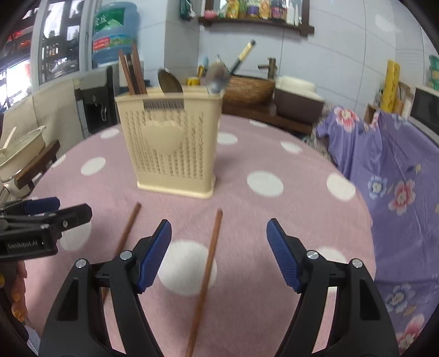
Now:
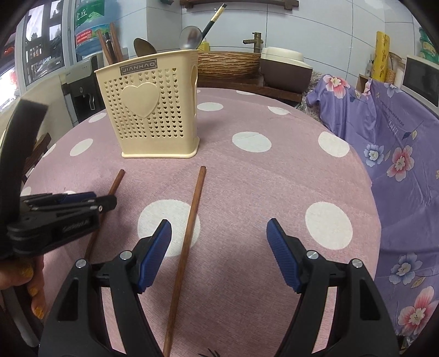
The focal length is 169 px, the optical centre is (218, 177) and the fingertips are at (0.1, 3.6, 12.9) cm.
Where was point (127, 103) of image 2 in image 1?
[149, 138]
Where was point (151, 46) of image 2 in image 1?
[176, 81]
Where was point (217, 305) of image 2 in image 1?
[230, 337]
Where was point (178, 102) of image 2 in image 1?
[201, 145]
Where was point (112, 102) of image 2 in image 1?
[132, 134]
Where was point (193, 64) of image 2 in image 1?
[220, 109]
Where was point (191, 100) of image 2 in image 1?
[214, 144]
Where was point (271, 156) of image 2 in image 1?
[282, 200]
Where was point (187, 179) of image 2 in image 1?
[204, 221]
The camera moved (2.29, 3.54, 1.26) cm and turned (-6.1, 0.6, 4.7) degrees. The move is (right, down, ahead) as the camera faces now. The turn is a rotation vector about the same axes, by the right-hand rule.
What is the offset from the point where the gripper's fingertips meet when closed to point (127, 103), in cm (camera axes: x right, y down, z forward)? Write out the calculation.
In image 1: (149, 138)
Lens distortion: too large to triangulate
Estimated depth ≈ 18.9 cm
Right of the camera ≈ -12.4 cm
Down from the camera ≈ -10.1 cm
Offset = (right, down, depth) − fingertips = (-12.4, -10.1, 18.9) − (0.1, 3.6, 12.9) = (-12.5, -13.7, 6.0) cm
Would closing now pinch that exact spot? no
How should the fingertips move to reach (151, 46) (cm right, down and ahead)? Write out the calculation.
In image 1: (176, 81)
Lens distortion: too large to triangulate
Estimated depth ≈ 16.2 cm
Right of the camera ≈ -9.0 cm
Down from the camera ≈ -17.7 cm
Offset = (right, down, depth) − fingertips = (-9.0, -17.7, 16.2) − (0.1, 3.6, 12.9) = (-9.1, -21.3, 3.3) cm
Would closing now pinch that exact spot? no
